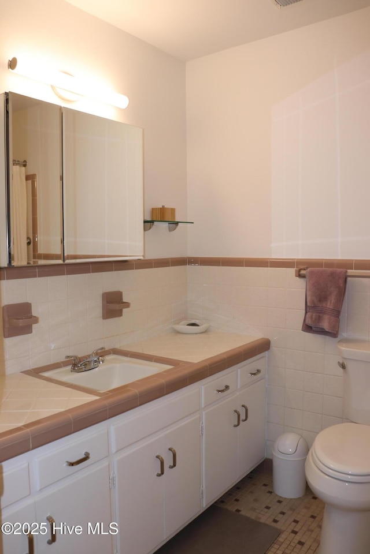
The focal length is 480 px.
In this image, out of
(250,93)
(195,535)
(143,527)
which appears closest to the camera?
(143,527)

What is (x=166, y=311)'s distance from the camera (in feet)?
9.71

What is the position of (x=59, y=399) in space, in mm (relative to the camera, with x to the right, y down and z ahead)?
(-462, 449, 1746)

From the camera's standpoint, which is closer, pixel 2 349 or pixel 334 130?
pixel 2 349

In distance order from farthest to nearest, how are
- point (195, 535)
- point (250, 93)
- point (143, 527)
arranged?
1. point (250, 93)
2. point (195, 535)
3. point (143, 527)

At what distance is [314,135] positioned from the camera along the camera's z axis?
259 cm

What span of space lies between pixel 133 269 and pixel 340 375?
1.27m

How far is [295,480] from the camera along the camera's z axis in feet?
8.34

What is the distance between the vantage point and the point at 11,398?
175 centimetres

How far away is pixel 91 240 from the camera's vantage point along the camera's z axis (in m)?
2.22

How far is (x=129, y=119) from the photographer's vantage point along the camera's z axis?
2.63 m

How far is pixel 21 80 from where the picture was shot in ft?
6.68

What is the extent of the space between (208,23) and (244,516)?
256 centimetres

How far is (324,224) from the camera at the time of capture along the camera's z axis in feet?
8.48

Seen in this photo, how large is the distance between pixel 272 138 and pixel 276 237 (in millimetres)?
574

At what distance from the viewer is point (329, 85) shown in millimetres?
2521

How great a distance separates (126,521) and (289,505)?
3.43 feet

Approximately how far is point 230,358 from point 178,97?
169 centimetres

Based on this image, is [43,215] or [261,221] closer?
[43,215]

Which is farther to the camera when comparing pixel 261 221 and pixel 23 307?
pixel 261 221

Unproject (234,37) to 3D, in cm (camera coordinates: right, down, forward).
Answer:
(28, -137, 272)

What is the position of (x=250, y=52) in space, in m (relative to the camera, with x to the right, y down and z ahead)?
(0.39, -1.32, 2.80)

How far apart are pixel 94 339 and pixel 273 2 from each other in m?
1.85
